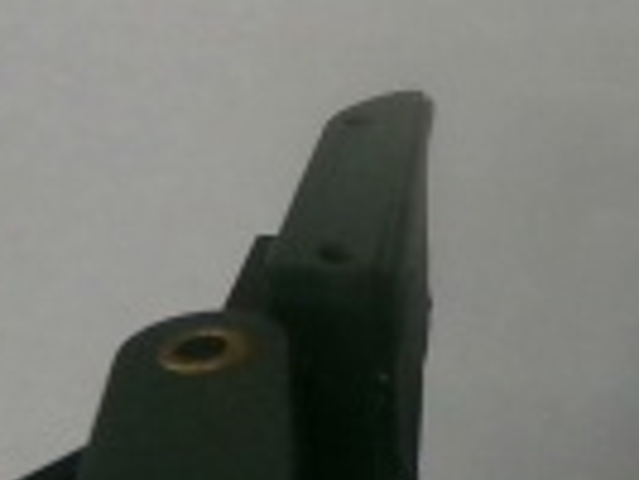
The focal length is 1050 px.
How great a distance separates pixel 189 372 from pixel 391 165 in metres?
0.03

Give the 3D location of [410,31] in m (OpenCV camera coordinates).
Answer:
(0.016, -0.036, 0.175)

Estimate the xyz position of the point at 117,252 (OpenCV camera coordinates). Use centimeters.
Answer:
(-3.3, 0.1, 18.5)

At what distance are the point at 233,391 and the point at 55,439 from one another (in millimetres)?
112

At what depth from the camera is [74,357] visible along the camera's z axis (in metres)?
0.18

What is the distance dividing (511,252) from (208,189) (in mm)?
56

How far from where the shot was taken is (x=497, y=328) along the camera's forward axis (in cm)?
14.6

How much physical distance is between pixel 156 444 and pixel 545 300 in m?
0.09

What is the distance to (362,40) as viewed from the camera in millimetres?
180

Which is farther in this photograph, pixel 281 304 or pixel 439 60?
pixel 439 60

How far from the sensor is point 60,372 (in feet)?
0.59

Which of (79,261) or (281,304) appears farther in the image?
(79,261)

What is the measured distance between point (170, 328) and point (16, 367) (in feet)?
0.38

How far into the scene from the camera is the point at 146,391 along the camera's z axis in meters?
0.07

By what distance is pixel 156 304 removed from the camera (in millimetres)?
176

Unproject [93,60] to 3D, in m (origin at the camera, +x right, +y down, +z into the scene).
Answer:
(-0.043, -0.035, 0.209)

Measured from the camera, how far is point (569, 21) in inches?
6.35

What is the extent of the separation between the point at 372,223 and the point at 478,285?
7.2 centimetres

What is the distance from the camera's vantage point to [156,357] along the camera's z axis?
0.07 metres

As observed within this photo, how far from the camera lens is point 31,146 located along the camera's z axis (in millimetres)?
206
